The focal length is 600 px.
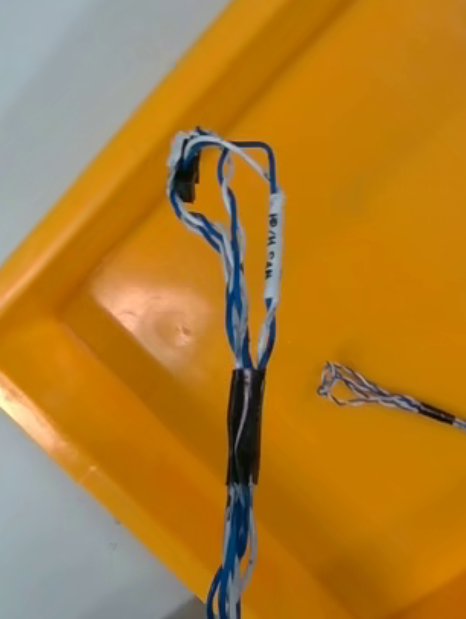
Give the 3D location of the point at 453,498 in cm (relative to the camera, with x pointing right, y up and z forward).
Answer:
(12.1, -10.3, 32.0)

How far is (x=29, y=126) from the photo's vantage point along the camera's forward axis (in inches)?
12.74

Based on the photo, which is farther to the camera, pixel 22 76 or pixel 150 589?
pixel 150 589

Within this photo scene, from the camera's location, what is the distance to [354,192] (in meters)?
0.30

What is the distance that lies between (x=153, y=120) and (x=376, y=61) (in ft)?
0.37

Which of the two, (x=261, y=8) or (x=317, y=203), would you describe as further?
(x=317, y=203)

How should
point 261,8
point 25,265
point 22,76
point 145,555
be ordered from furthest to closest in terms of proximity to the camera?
point 145,555
point 22,76
point 25,265
point 261,8

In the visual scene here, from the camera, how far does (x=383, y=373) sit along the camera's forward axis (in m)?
0.31

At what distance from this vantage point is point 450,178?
28.8 centimetres

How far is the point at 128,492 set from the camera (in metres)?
0.28

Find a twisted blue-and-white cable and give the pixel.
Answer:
(245, 408)

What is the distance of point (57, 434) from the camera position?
278mm

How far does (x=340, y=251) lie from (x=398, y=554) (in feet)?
0.58

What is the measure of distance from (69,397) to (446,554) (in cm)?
22.7

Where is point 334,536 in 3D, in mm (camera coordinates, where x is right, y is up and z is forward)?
(59, -132, 339)

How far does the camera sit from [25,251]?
0.27 m

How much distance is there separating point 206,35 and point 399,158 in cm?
11.1

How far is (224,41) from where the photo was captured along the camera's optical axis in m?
0.23
